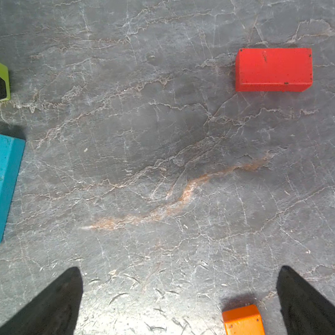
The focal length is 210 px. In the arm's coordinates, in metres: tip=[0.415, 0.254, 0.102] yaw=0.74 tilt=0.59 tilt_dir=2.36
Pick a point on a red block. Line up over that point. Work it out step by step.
Red block: at (273, 70)
Spot straight below the gripper: (185, 240)
Error right in the image ≈ 0.074 m
Error up in the image ≈ 0.134 m
Image right, in the arm's axes = (cos(yaw), sin(yaw)) = (cos(0.74), sin(0.74)) = (0.738, 0.674)
Image up, in the arm's axes = (-sin(yaw), cos(yaw)) = (-0.674, 0.738)
Move = error right × image right + error up × image up = 0.074 × (0.738, 0.674) + 0.134 × (-0.674, 0.738) = (-0.036, 0.149) m
New position = tip + move = (0.415, 0.254) + (-0.036, 0.149) = (0.379, 0.403) m
Length of the move = √((-0.036)² + 0.149²) = 0.153 m
Lined up before the move (within 0.02 m)? 0.153 ≥ 0.02, so no
